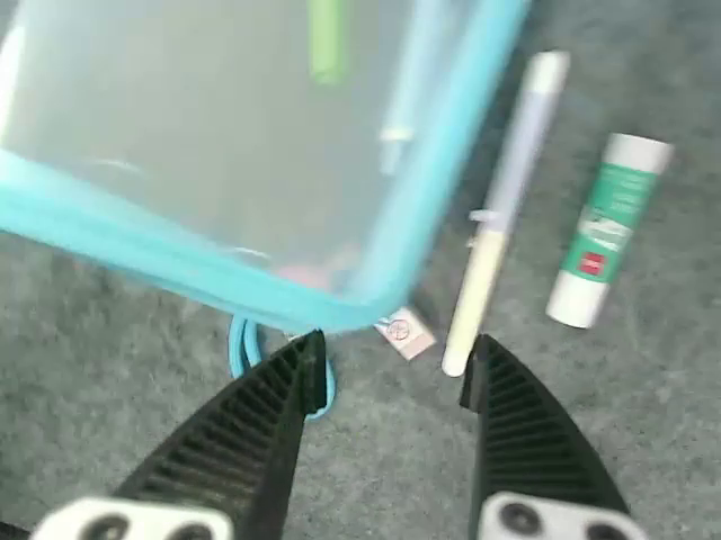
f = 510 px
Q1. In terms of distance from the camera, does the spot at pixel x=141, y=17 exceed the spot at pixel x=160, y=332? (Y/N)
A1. N

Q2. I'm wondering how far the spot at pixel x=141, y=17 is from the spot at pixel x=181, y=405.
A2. My estimate is 17 cm.

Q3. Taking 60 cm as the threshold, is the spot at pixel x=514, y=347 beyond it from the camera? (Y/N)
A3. N

